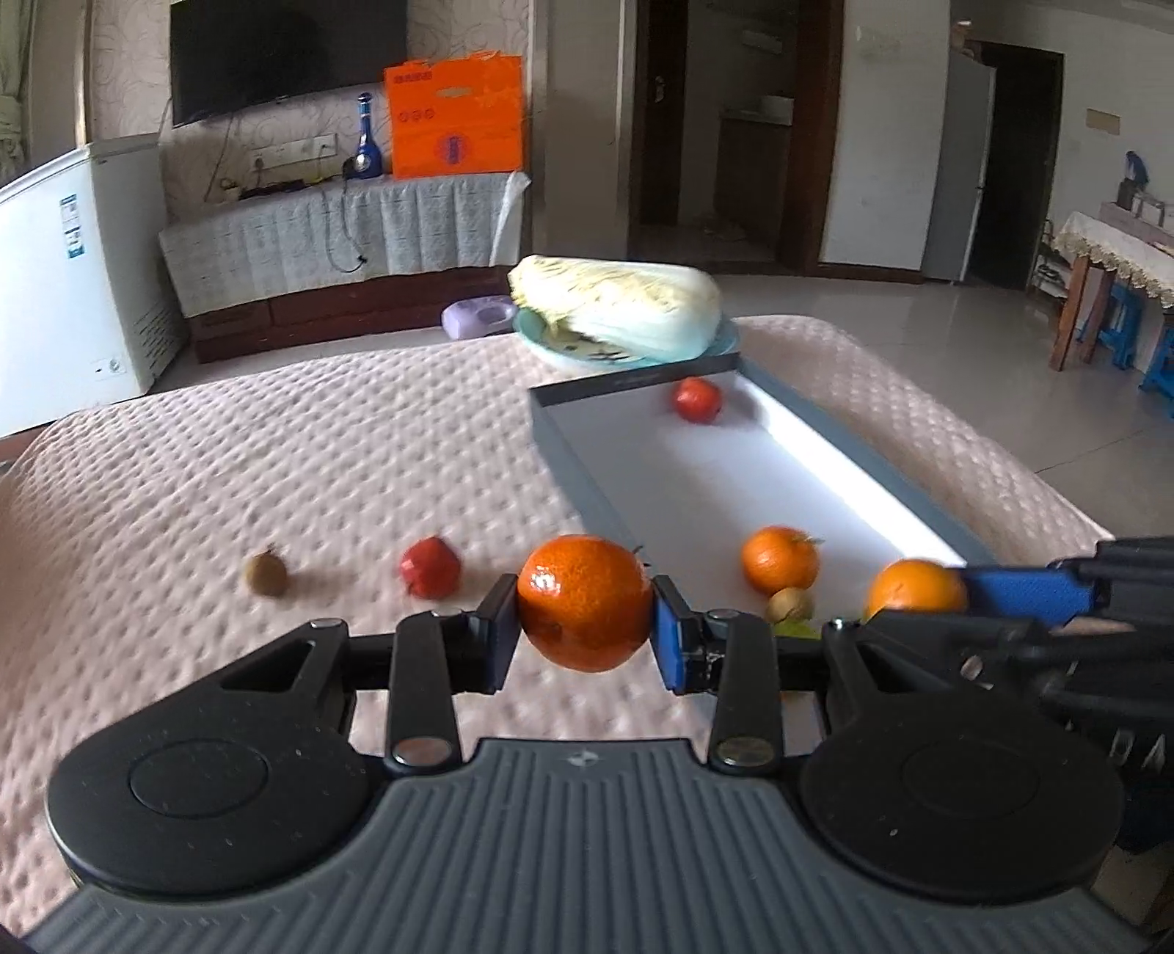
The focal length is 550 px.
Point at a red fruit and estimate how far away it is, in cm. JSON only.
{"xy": [431, 566], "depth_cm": 25.6}
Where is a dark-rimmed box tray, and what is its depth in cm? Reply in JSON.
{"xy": [632, 381], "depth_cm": 39.1}
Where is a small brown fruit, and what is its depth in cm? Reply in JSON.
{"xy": [789, 604], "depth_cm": 23.6}
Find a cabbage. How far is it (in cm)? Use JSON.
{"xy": [616, 300], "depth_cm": 45.7}
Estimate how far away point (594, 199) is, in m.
2.005
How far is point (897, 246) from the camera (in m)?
2.496
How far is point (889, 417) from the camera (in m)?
0.427
